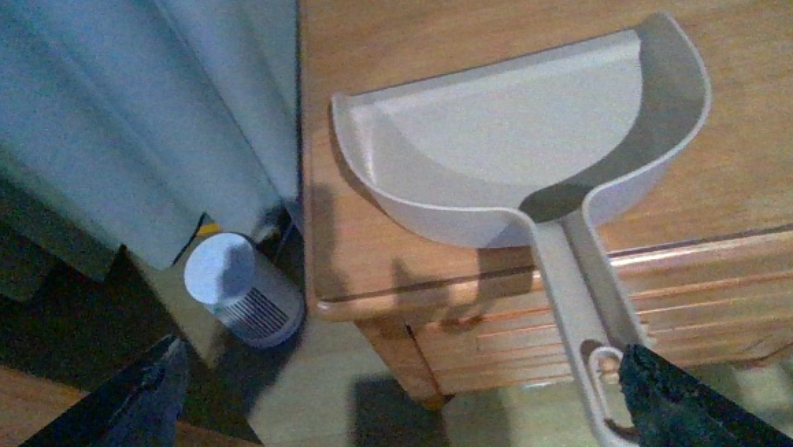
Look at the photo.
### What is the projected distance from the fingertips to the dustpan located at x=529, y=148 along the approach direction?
Approx. 28 cm

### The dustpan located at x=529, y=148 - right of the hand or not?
Yes

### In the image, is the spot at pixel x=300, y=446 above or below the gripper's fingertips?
Below

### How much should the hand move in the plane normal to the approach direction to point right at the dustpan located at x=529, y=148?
Right 11 cm, then down 6 cm

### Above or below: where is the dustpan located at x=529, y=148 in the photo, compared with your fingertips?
Above

